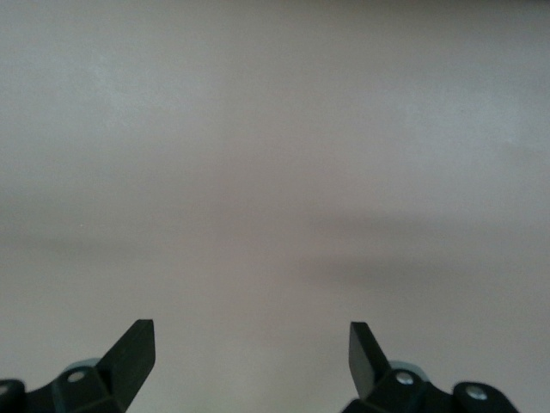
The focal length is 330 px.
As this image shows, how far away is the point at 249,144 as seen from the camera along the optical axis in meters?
0.535

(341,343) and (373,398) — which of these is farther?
(341,343)

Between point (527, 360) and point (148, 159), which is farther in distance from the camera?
point (527, 360)

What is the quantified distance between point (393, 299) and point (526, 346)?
0.940ft

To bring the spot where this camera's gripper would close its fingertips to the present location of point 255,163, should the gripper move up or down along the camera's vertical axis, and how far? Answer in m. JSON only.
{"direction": "up", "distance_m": 0.133}

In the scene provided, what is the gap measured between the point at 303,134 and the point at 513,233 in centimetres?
41.4

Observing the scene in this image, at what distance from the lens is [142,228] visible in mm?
556

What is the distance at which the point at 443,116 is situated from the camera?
53.9cm

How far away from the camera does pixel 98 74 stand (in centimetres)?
50.4

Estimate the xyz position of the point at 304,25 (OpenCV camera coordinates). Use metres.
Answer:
(0.042, -0.277, 0.502)

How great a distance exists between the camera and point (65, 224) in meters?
0.550

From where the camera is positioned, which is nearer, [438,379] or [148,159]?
[148,159]

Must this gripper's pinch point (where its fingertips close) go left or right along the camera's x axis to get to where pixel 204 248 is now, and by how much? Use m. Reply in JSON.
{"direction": "left", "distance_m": 0.114}

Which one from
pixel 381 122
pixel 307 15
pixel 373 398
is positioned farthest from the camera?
pixel 381 122

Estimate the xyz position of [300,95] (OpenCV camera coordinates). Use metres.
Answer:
(0.036, -0.177, 0.523)

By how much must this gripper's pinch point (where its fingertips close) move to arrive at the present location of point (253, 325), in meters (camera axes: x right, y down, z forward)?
(-0.031, 0.154, 0.439)

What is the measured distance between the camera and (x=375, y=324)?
2.007 feet

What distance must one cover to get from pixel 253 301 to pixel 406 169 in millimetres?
347

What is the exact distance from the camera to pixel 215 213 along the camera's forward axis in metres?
0.556

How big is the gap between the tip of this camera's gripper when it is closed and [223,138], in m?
0.413

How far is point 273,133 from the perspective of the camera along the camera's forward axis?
53.3 centimetres

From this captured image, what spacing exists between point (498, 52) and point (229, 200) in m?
0.492

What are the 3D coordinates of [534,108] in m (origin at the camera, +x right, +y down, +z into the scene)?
(0.424, -0.163, 0.542)

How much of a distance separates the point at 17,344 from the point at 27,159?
13.16 inches

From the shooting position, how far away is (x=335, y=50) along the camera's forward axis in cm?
51.1

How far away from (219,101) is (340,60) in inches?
7.84

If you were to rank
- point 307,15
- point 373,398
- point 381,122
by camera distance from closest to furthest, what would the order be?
1. point 373,398
2. point 307,15
3. point 381,122
